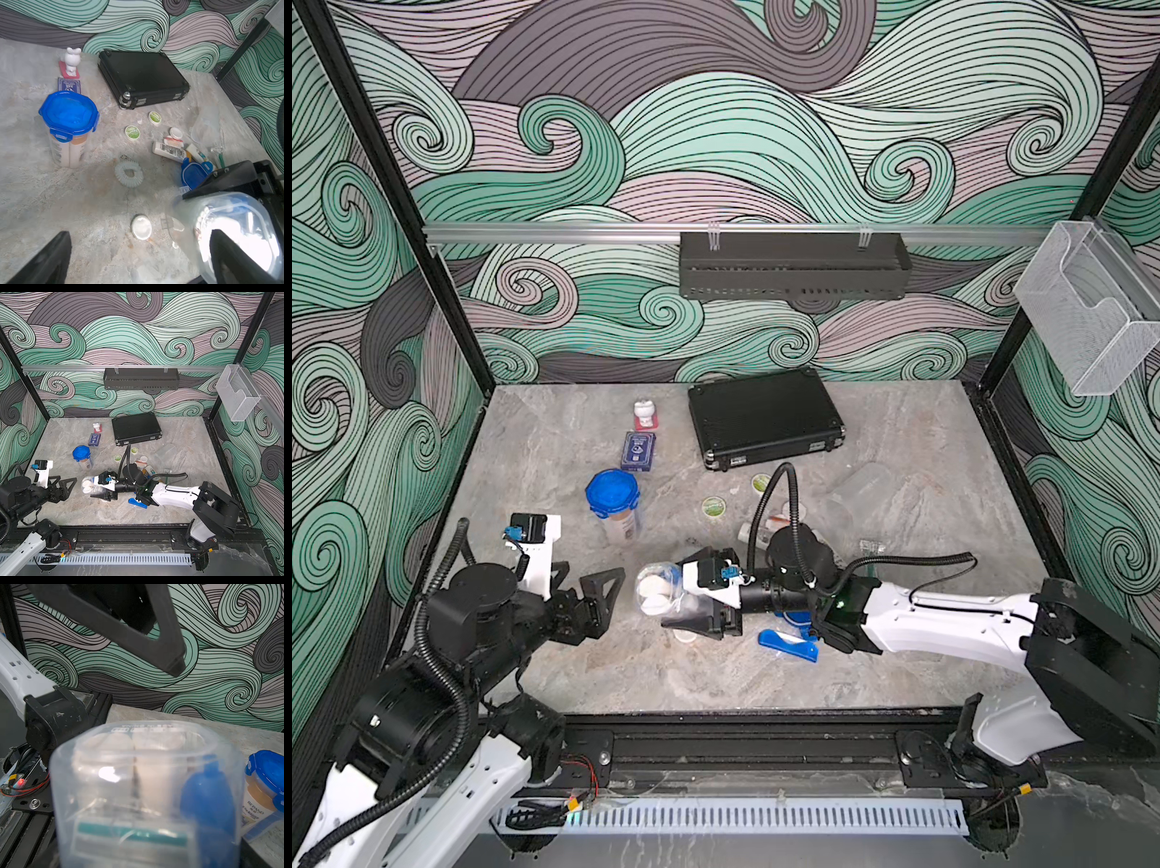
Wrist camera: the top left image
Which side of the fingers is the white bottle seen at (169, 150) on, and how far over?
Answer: right: 3.3 in
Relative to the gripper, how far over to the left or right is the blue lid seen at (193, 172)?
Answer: right: 5.9 in
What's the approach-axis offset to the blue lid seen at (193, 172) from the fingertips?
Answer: 11.8 in
